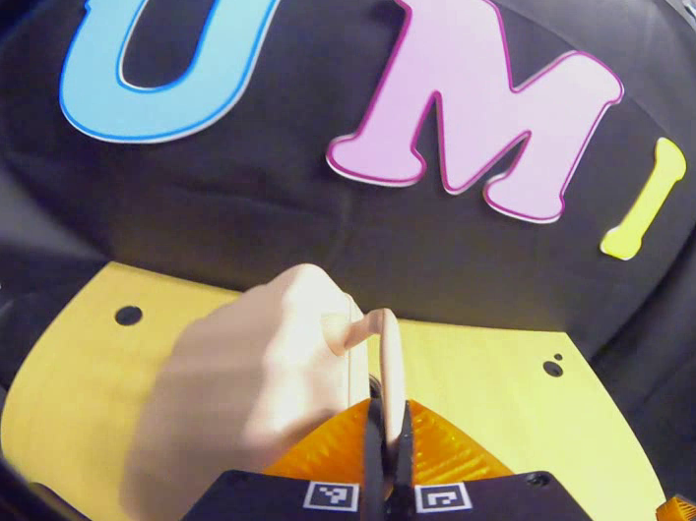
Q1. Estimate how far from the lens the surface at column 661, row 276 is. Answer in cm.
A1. 52.7

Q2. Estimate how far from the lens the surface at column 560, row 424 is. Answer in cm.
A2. 42.3

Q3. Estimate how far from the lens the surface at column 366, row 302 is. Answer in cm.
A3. 58.2

